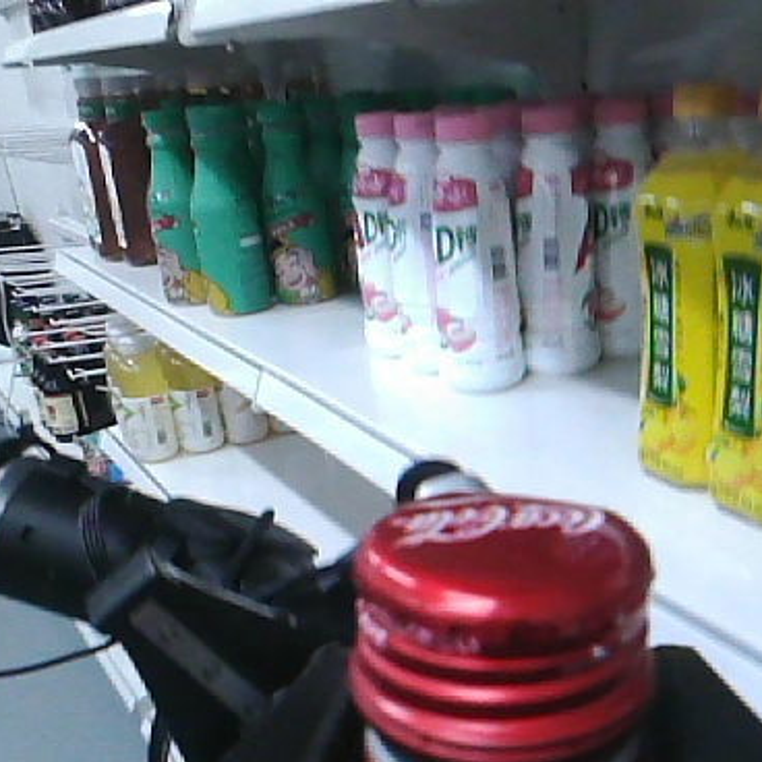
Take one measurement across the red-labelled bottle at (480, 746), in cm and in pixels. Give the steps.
Real size ≈ 2.5 cm
Endpoints: (367, 751), (636, 741)
Apparent size = √((636 − 367)² + (751 − 741)²) = 269 px
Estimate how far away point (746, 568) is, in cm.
47.3
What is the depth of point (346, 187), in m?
1.085
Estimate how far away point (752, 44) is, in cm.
74.6
